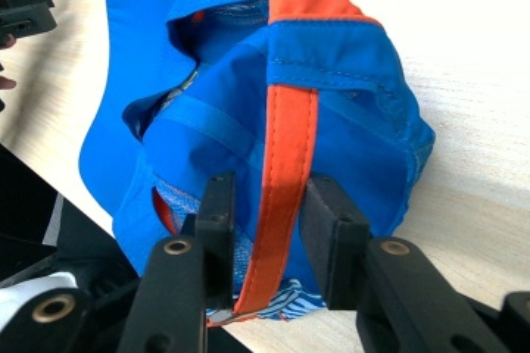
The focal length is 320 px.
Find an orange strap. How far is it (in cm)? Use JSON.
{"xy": [286, 169], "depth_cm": 8.8}
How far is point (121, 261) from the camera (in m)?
0.32
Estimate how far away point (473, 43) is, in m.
0.12
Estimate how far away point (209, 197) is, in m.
0.09
